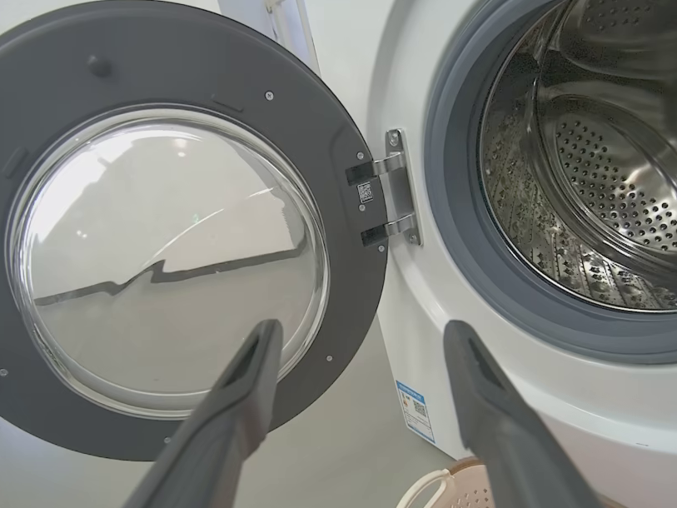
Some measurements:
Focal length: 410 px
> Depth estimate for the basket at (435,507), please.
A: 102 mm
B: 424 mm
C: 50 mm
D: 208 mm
B
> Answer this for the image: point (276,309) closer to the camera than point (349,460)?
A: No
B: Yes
B
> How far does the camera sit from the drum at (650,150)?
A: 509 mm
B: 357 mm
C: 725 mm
A
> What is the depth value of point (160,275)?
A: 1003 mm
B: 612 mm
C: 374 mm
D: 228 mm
C
